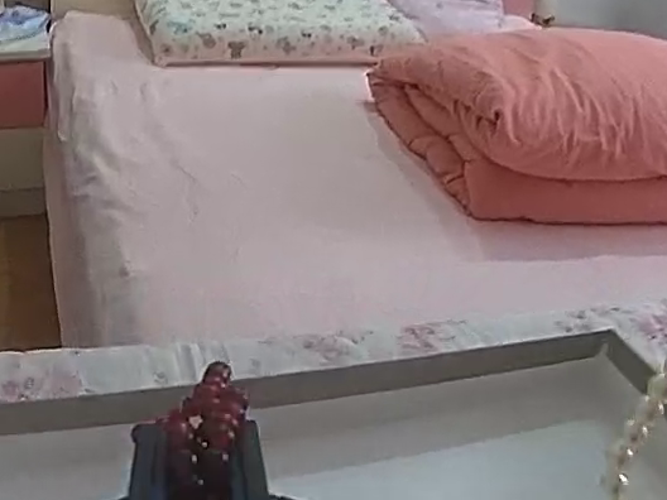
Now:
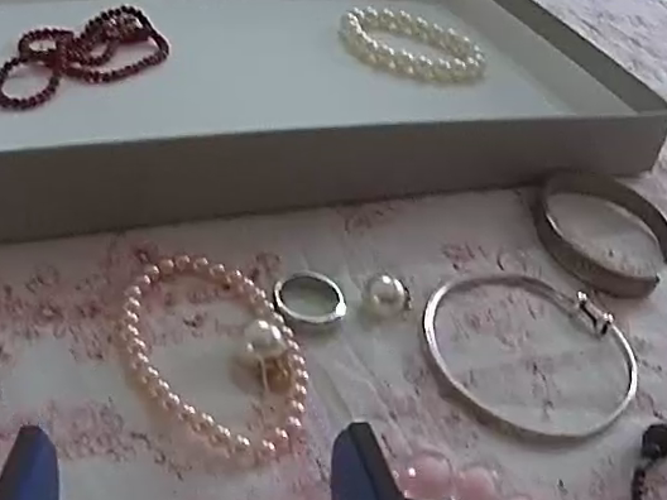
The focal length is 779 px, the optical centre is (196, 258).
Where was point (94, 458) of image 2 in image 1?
out of view
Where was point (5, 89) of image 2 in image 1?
out of view
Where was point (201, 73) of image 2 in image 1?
out of view
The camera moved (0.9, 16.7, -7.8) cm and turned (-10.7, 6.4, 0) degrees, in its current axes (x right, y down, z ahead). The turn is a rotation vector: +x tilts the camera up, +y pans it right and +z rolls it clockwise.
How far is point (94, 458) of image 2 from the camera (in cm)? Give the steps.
Match in image 1: out of view, so can't triangulate
Depth by eye ≈ 18.1 cm
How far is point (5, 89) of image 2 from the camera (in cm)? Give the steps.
Match in image 1: out of view, so can't triangulate
Depth by eye ≈ 30.1 cm
